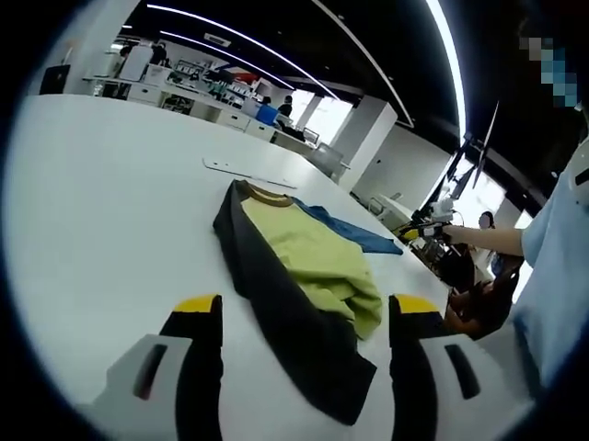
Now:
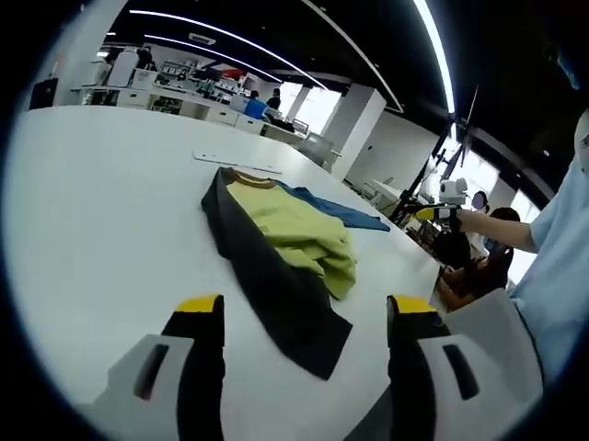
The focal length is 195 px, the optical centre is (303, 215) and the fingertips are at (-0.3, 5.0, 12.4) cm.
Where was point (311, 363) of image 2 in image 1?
[336, 409]
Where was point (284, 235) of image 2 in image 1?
[309, 271]
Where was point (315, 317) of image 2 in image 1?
[342, 364]
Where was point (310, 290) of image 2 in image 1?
[337, 333]
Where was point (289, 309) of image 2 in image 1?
[316, 356]
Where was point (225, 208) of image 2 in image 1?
[241, 231]
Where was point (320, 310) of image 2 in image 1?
[346, 353]
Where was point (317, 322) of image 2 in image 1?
[344, 368]
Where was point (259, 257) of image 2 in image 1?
[279, 291]
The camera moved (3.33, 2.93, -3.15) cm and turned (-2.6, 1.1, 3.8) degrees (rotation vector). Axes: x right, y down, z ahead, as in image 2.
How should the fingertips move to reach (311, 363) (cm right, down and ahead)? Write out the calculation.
Same point in image 1: (336, 409)
Lens distortion: too large to triangulate
Depth ≈ 14.9 cm
Right of the camera ≈ 0.8 cm
Down from the camera ≈ 14.5 cm
From the fingertips = (right, down, depth) − fingertips = (0.8, 14.5, 14.9) − (-0.3, 5.0, 12.4) = (1.1, 9.5, 2.5) cm
Between the fingers? no
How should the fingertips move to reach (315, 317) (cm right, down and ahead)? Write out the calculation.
Same point in image 1: (342, 364)
Lens distortion: too large to triangulate
Depth ≈ 18.6 cm
Right of the camera ≈ 1.2 cm
Down from the camera ≈ 10.9 cm
From the fingertips = (right, down, depth) − fingertips = (1.2, 10.9, 18.6) − (-0.3, 5.0, 12.4) = (1.5, 5.9, 6.2) cm
Between the fingers? no
